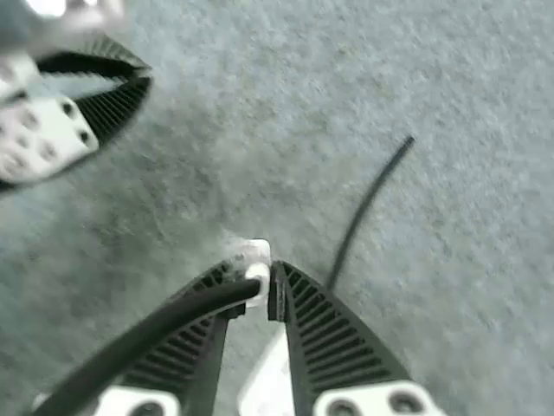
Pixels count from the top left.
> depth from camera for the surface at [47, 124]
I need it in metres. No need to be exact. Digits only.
0.12
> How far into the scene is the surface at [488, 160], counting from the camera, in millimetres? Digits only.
261
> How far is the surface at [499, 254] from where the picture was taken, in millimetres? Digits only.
251
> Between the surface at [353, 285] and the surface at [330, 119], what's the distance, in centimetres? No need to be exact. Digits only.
10
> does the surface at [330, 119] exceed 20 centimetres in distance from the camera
Yes
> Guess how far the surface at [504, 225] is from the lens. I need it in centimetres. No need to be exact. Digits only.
26
